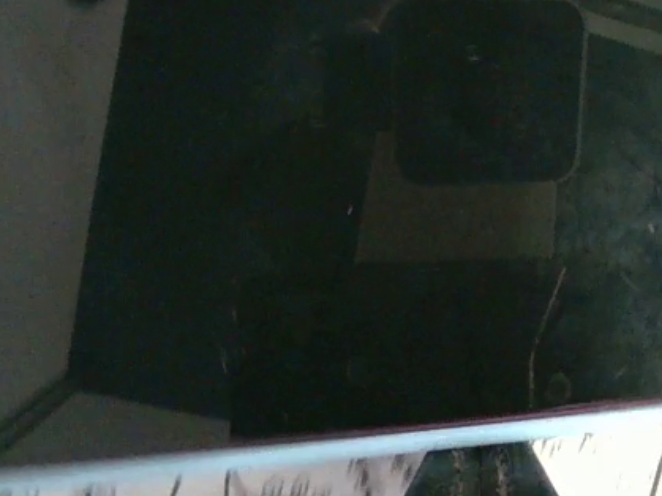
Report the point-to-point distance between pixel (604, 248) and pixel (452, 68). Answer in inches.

~1.1 inches.

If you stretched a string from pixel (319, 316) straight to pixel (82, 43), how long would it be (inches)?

~1.6 inches.

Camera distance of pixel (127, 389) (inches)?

~3.5 inches.

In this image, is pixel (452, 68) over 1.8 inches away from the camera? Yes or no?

Yes.

